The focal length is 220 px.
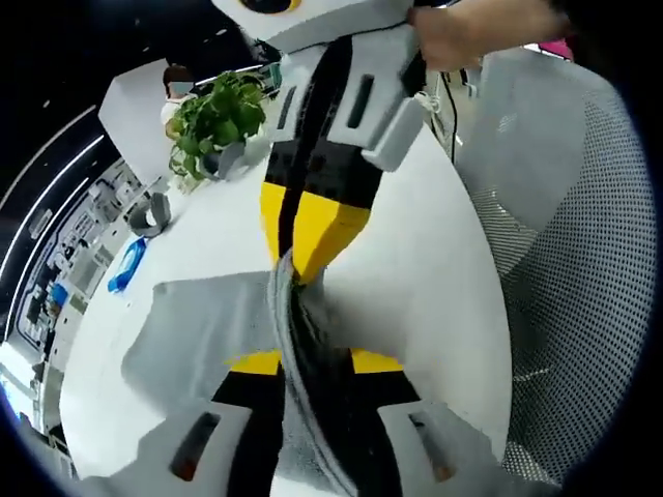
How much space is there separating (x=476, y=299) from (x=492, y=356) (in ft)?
0.161

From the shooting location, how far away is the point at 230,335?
19.3 centimetres

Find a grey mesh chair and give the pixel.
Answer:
(571,290)

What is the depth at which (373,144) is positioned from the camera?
7.1cm

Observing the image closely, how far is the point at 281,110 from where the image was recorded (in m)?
0.099

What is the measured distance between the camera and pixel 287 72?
9.4 centimetres

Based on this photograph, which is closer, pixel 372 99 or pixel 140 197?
pixel 372 99

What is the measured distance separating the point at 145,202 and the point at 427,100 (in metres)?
1.135

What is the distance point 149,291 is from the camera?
31.5cm

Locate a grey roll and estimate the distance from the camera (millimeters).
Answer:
(153, 212), 440 millimeters

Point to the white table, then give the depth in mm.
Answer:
[435, 269], 171 mm

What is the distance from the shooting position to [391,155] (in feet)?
0.239

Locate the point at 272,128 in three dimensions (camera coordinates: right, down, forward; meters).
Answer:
(-0.027, -0.067, 0.105)

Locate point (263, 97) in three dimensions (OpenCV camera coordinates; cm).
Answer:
(-19.8, -51.4, 58.2)

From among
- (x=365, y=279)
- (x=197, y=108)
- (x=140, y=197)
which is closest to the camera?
(x=365, y=279)

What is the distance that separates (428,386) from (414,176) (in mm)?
252

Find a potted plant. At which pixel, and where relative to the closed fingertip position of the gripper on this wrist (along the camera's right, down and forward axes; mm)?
(218, 109), offset (-280, -434, 325)

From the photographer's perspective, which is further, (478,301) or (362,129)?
(478,301)

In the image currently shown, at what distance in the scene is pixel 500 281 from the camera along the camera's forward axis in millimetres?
147

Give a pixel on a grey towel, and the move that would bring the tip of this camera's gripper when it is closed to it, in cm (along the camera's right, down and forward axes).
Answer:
(197, 331), offset (-14.2, 4.2, 8.6)

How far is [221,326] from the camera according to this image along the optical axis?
205 mm
